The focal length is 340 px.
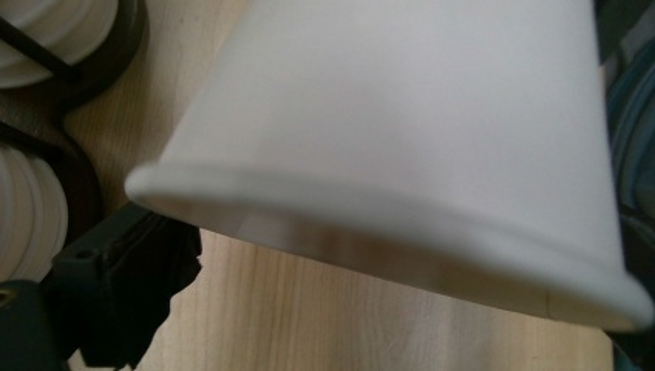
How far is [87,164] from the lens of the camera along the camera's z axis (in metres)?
0.152

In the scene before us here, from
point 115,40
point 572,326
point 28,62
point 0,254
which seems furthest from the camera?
point 572,326

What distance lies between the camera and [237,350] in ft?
0.512

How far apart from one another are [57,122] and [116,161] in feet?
0.098

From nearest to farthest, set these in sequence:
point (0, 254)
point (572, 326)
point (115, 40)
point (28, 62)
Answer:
point (0, 254)
point (28, 62)
point (115, 40)
point (572, 326)

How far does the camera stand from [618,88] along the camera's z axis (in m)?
0.212

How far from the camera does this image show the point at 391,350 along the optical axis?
0.549 feet

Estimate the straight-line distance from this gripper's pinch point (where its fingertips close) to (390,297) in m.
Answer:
0.084

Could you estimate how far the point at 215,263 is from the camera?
160 millimetres

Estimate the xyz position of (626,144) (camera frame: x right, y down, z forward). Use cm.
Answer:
(18.0, -2.5, 20.1)

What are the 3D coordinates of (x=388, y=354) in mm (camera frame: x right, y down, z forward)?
(30, 84, 167)

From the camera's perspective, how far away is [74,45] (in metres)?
0.144

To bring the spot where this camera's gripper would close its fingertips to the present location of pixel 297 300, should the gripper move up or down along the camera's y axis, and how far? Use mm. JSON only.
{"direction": "down", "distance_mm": 54}

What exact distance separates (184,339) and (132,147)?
9.4 centimetres

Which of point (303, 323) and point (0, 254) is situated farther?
point (303, 323)

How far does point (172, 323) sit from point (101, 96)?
115 mm

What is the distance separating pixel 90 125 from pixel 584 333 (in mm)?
282

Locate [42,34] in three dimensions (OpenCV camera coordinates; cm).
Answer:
(-11.1, -5.9, 12.9)

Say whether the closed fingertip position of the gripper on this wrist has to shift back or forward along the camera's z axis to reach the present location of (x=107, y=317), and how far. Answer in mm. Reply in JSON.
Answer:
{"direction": "back", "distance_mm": 53}

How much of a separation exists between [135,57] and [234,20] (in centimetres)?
5.4

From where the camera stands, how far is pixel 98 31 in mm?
150

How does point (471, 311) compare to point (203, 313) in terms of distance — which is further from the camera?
point (471, 311)

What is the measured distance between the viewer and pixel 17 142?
12.5 cm

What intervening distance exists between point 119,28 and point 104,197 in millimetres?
81

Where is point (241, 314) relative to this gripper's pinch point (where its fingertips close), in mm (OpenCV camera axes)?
(-51, 59, 47)

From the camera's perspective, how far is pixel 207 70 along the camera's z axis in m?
0.174
